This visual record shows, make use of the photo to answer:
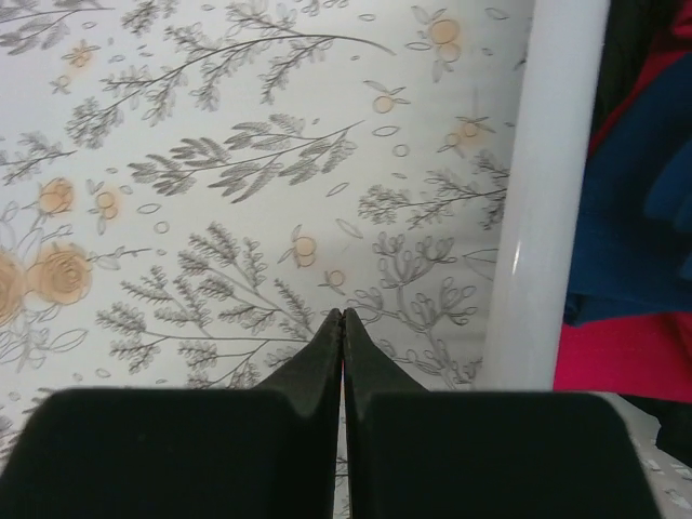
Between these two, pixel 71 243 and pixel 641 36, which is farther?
pixel 71 243

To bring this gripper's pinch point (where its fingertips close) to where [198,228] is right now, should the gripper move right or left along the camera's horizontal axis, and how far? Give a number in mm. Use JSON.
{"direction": "left", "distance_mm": 68}

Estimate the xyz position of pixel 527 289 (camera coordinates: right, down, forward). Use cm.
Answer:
(5.4, 0.7, 12.7)

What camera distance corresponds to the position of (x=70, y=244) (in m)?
0.20

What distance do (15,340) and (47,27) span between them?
155mm

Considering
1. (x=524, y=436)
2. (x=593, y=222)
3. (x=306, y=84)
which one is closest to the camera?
(x=524, y=436)

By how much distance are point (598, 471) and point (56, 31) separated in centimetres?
27.3

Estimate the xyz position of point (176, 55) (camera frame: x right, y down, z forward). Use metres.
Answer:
(-0.081, -0.100, 0.202)

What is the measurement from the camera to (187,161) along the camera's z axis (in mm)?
199

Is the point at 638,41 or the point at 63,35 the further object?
the point at 63,35

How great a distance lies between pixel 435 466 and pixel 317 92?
19.0cm

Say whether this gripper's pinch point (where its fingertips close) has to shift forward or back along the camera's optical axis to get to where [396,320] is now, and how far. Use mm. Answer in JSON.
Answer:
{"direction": "forward", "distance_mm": 38}

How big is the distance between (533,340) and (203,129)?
0.17 metres

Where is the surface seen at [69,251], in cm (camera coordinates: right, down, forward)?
(-13.4, -0.6, 20.3)

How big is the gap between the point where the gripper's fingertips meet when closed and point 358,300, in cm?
4.1

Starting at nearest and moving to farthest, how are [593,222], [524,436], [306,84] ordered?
[524,436] → [593,222] → [306,84]

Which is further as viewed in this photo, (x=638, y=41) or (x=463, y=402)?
(x=638, y=41)

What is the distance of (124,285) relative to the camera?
20.0 cm

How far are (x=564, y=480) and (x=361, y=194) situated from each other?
168mm

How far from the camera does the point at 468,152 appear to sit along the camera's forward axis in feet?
0.61

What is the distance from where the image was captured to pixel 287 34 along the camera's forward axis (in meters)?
0.20

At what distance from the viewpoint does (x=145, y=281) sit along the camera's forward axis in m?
0.20

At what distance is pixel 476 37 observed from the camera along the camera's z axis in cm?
18.8

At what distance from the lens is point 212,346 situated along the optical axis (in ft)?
0.64

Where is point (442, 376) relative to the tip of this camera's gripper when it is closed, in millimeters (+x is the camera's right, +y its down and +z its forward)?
(43, 30, 35)

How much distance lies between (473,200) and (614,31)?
8.4 centimetres

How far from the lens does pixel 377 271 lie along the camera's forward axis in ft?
0.62
